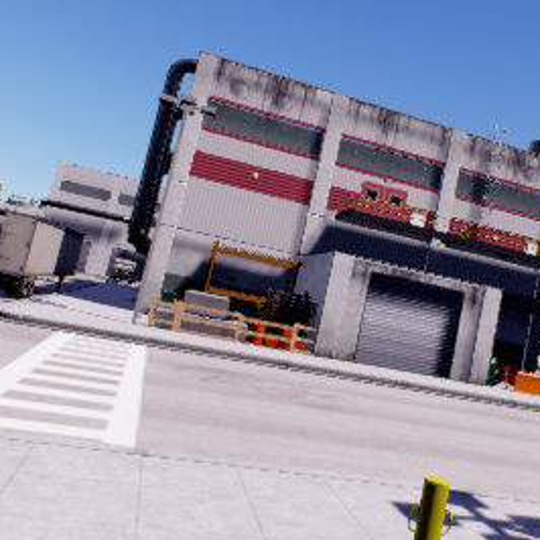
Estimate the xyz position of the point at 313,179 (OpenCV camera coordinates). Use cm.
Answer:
(282, -544, 3840)

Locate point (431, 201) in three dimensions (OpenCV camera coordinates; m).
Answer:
(10.32, -4.32, 39.58)

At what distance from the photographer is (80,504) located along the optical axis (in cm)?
702

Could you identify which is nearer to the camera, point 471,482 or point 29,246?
point 471,482

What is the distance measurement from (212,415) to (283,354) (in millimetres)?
14290

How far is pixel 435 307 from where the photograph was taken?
31512 mm

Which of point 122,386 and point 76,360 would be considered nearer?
point 122,386

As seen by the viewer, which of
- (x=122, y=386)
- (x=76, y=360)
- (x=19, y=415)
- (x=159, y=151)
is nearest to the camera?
(x=19, y=415)

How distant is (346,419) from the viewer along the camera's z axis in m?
16.4

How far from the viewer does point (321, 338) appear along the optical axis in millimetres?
30086

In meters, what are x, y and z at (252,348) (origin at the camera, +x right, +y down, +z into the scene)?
(-0.49, 3.23, 28.29)

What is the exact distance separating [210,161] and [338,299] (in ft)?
40.4

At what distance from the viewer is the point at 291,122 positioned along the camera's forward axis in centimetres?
3816

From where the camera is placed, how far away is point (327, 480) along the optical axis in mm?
9414

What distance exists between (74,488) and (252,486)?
85.7 inches

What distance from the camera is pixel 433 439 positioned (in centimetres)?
1569

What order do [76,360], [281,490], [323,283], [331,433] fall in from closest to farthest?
[281,490]
[331,433]
[76,360]
[323,283]

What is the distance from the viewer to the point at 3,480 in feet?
24.2

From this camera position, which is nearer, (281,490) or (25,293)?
(281,490)

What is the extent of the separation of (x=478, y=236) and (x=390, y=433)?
27.5m

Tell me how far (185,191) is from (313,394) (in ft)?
66.5

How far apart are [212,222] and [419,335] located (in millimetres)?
13489

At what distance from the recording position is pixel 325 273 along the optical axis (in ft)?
101
